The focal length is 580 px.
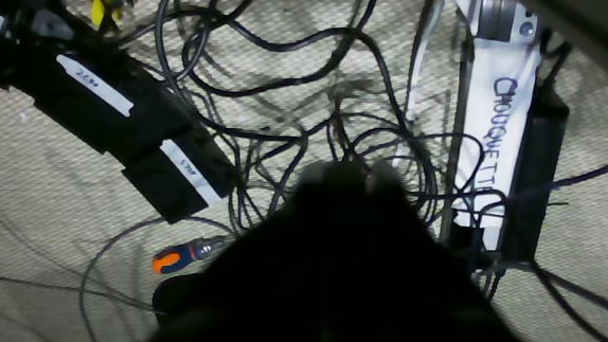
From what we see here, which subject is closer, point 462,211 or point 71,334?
point 462,211

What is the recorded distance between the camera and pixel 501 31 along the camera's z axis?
0.592 metres

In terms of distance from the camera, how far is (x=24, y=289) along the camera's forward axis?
82.5cm

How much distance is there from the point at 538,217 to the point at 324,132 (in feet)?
0.908

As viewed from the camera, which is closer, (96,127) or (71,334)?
(96,127)

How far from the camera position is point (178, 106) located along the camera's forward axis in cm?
67.5

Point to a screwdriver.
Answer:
[185, 255]

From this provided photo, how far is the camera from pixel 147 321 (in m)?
0.824

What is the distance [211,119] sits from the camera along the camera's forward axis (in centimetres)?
69.8

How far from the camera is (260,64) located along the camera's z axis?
0.673 meters

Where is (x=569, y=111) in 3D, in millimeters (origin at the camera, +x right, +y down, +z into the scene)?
(293, -65, 624)

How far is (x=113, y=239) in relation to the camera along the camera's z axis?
0.772 meters

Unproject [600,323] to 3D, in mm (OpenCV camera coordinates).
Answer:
(451, 231, 821)

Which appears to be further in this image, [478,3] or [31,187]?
[31,187]

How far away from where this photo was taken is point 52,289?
820 mm

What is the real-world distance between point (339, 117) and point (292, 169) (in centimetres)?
8.7

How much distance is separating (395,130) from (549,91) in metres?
0.176

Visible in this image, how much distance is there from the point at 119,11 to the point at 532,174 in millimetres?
480
